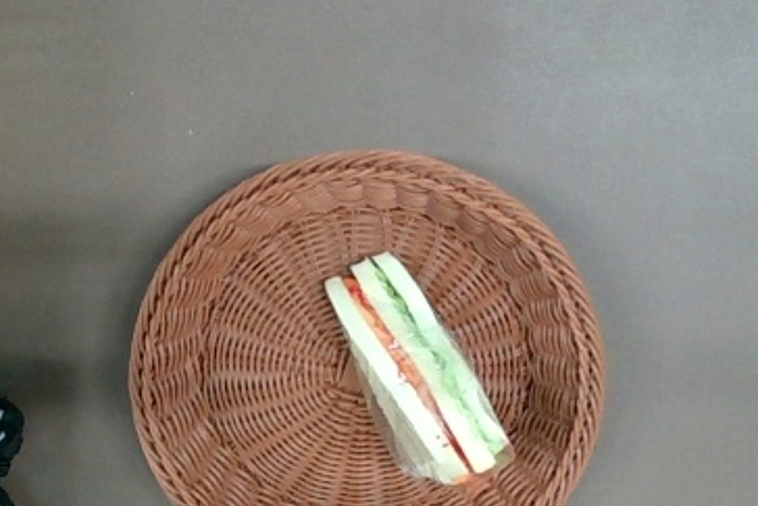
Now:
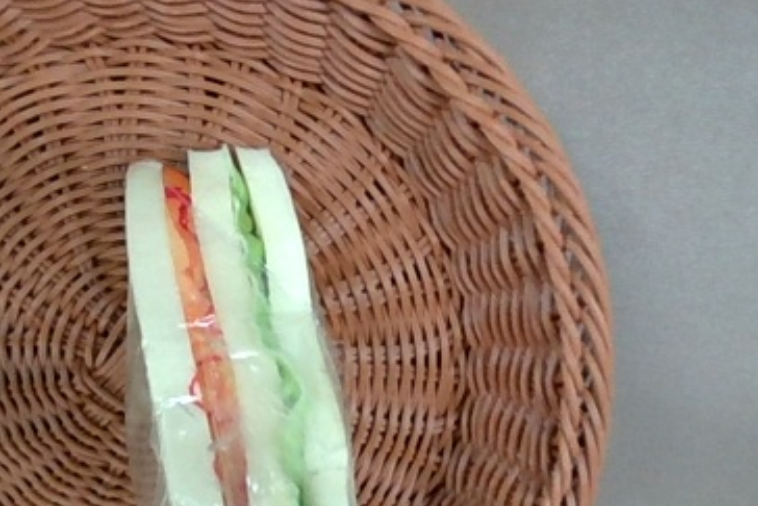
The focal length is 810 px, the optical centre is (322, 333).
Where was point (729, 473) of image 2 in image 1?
[689, 320]
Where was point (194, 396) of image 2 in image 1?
[402, 378]
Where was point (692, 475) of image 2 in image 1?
[668, 329]
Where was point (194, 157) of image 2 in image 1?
[354, 268]
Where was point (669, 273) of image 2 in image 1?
[613, 229]
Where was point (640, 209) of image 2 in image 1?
[584, 202]
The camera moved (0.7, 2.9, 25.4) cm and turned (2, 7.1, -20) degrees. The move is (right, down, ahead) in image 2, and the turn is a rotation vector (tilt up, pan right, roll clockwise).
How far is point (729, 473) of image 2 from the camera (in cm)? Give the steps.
Match in image 1: (689, 320)
Lens distortion: small
Corrected for the turn = (689, 320) rotated by (-2, -7.1, 20) degrees = (555, 452)
Shift in x = 555 − 729 = -174 px
Pixels from centre = 555 − 322 = 233 px
Depth = (focal length × move right − pixels from centre × move ahead) / shift = (810 × 0.7 − 233 × 25.4) / (-174) = (567 − 5918.2) / (-174) = -5351.2 / (-174) = 30.8 cm
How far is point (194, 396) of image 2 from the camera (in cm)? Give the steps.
Match in image 1: (402, 378)
Lens distortion: small
Corrected for the turn = (402, 378) rotated by (-2, -7.1, 20) degrees = (278, 413)
Shift in x = 278 − 194 = 84 px
Pixels from centre = 278 − 322 = -44 px
Depth = (focal length × move right − pixels from centre × move ahead) / shift = (810 × 0.7 − (-44) × 25.4) / 84 = (567 − (-1117.6)) / 84 = 1684.6 / 84 = 20.1 cm
